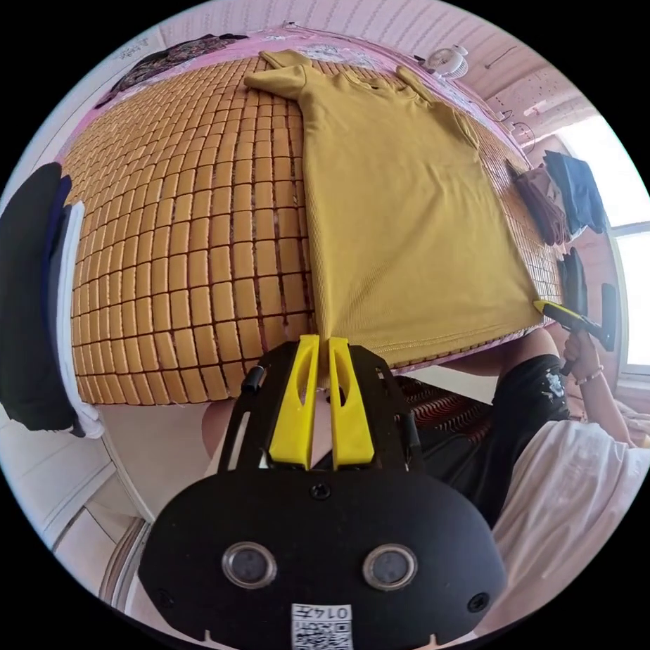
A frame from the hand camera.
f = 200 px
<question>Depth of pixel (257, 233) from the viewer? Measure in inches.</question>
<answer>The depth is 7.2 inches.</answer>
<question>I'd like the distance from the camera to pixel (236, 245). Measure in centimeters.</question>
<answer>Roughly 17.9 centimeters from the viewpoint.</answer>
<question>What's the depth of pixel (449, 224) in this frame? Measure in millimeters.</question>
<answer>231 millimeters from the camera.</answer>
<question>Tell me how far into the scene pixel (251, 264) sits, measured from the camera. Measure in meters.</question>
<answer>Somewhere near 0.182 meters.</answer>
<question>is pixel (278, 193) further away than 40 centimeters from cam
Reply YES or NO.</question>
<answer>NO.</answer>
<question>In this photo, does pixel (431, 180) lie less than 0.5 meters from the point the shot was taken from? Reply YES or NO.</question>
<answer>YES.</answer>
